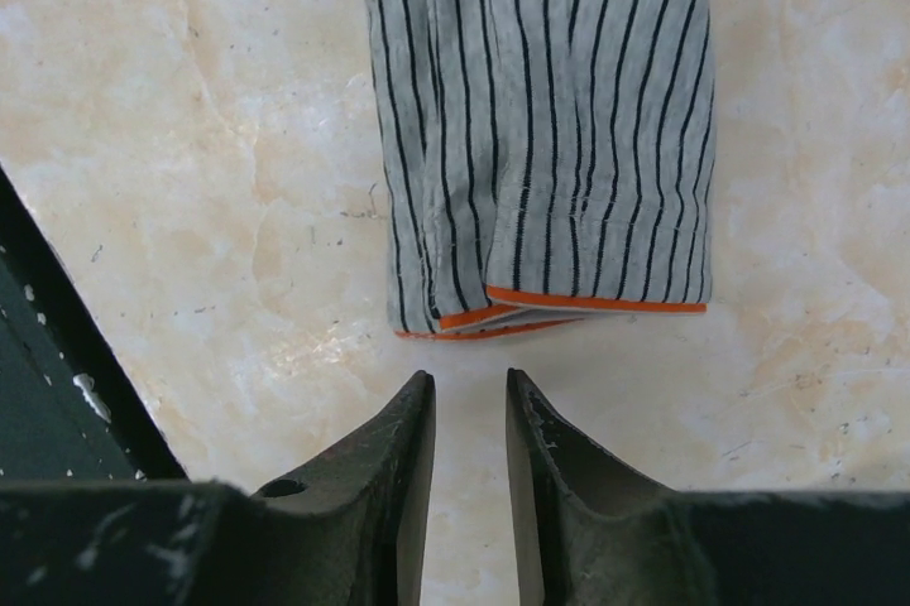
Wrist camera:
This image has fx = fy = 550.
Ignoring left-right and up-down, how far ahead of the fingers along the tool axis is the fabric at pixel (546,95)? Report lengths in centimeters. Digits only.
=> 3.0
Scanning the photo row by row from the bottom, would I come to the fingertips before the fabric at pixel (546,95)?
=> yes
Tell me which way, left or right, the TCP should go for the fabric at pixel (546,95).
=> right
